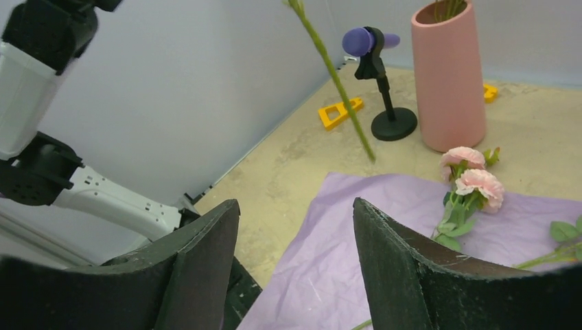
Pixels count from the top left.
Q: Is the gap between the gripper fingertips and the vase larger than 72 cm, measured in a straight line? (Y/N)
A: N
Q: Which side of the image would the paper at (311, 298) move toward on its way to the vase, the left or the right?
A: Right
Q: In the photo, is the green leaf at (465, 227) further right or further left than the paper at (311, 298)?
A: Right
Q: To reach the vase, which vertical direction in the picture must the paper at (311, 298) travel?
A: Up
